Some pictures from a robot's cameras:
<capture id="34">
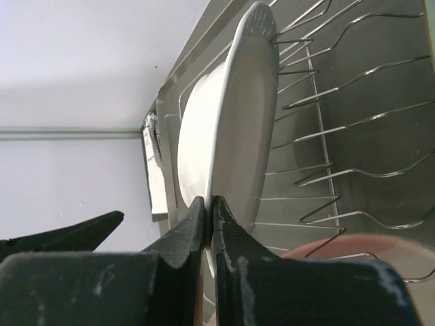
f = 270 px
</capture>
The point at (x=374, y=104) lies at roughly 9 inches from the camera.
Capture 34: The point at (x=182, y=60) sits 22 inches from the camera.
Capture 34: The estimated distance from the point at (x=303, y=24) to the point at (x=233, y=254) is 12 inches.
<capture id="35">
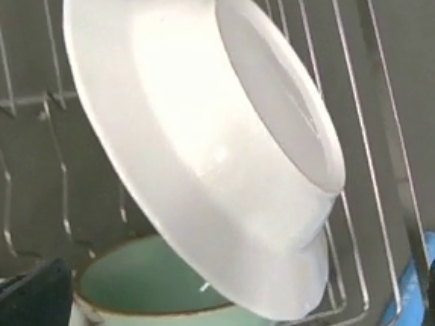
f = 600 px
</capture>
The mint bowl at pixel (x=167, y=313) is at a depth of 10 inches.
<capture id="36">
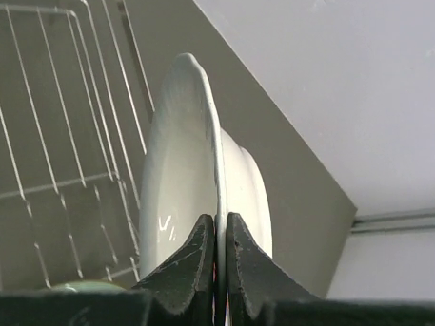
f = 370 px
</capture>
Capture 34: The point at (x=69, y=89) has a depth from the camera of 25 inches.
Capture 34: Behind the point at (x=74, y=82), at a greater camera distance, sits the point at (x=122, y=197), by 9 inches.
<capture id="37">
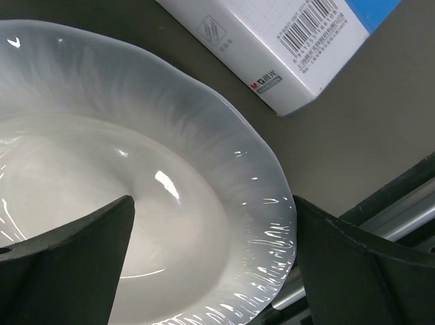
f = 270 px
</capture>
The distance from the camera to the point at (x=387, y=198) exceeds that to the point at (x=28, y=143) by 2 inches.
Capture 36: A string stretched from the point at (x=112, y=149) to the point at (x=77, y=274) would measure 6 inches.
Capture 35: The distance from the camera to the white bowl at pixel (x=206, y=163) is 9 inches.
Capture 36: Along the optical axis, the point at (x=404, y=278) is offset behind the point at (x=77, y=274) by 8 inches.
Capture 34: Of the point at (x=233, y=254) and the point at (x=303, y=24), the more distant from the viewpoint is the point at (x=303, y=24).
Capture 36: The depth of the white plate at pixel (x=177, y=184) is 9 inches.
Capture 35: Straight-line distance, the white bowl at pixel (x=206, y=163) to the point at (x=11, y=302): 5 inches.
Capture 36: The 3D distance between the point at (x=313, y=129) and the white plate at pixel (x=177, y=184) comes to 19 inches.
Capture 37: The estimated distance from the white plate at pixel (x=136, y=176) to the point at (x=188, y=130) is 2 inches.
